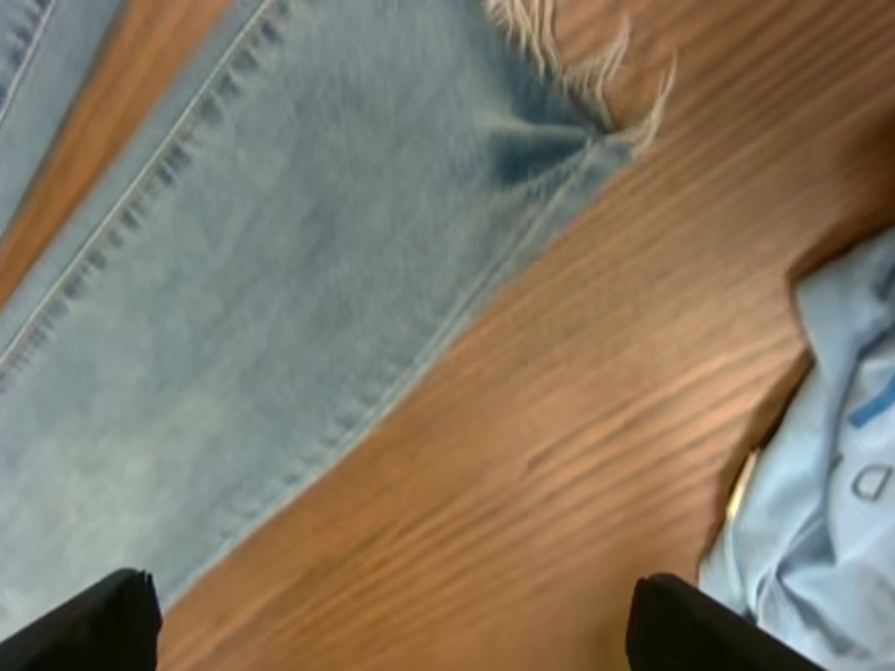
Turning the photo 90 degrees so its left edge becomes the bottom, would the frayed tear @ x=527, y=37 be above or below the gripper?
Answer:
above
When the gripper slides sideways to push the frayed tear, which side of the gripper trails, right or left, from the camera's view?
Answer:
left
